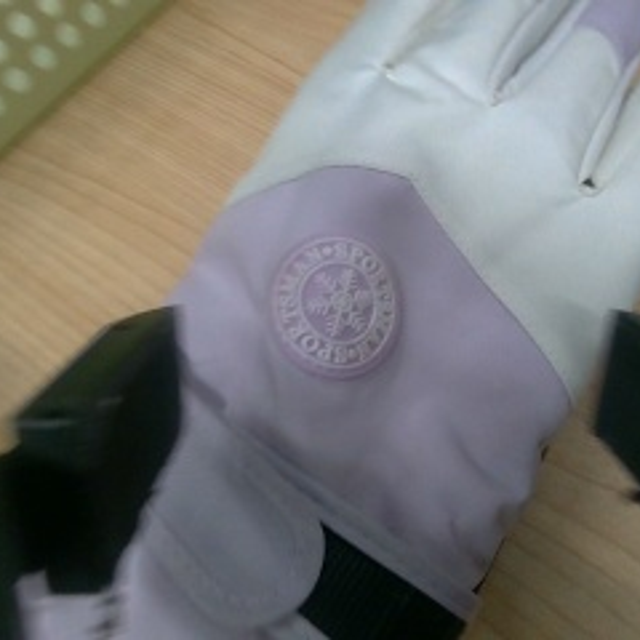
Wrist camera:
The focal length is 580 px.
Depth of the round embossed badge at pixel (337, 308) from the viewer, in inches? 4.7 in
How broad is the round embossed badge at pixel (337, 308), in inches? 1.0 in
